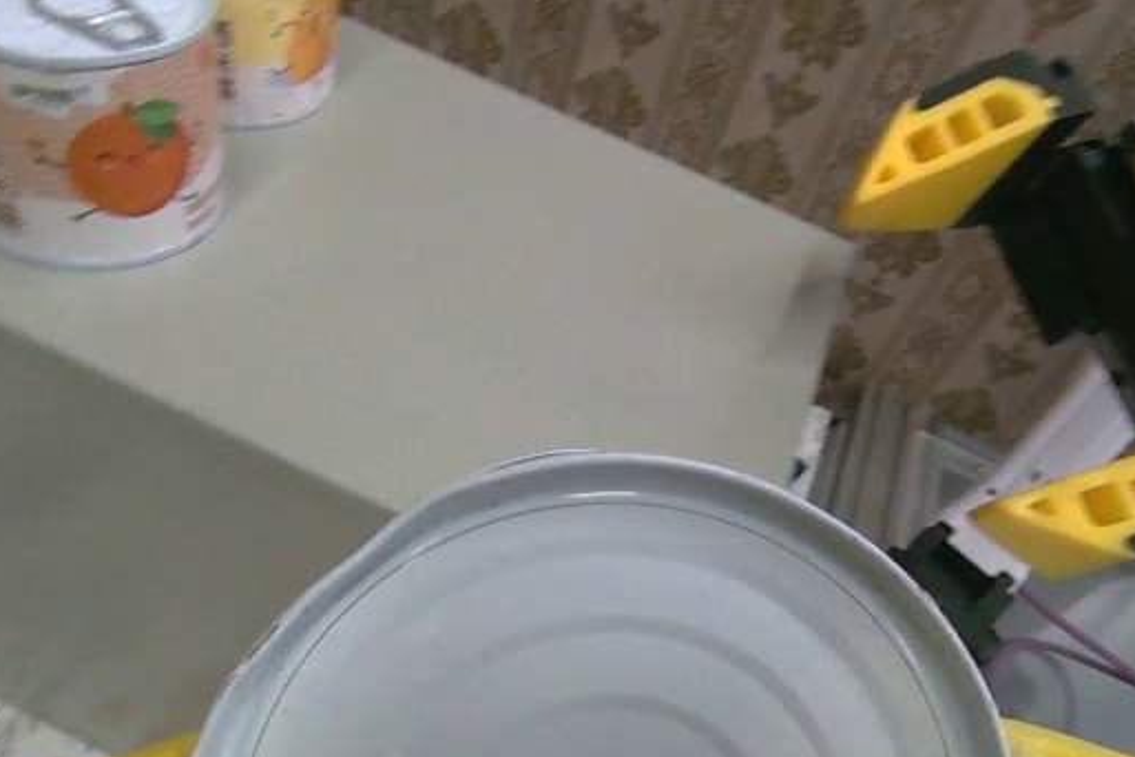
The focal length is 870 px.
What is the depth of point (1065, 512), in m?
0.228
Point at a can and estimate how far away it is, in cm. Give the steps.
Position in the image: (640, 656)
Edge pixels: (209, 719), (996, 719)
Size in pixels = 996 - 209 = 787 px
Physical size ≈ 7.0 cm
Distance = focal length * physical size / size in pixels = 870 * 7.0 / 787 = 7.7 cm
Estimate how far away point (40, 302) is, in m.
0.226
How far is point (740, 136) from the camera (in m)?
0.735
